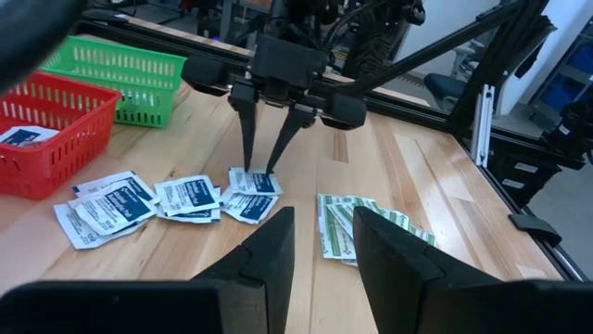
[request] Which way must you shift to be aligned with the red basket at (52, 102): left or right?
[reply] Left, that's it.
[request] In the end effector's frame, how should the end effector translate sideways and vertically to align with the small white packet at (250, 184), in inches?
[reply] You'd move 2.3 in to the left and 2.5 in down.
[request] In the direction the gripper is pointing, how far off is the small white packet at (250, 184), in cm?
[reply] Close to 18.7 cm.
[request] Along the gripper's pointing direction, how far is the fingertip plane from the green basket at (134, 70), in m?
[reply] I'd say 0.317 m.
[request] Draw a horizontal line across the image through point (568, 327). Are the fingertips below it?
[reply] Nope.
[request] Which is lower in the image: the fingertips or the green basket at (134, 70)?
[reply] In the image, the fingertips appear lower than the green basket at (134, 70).
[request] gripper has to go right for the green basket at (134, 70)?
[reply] Nope
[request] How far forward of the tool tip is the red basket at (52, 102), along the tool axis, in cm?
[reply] Close to 19.5 cm.
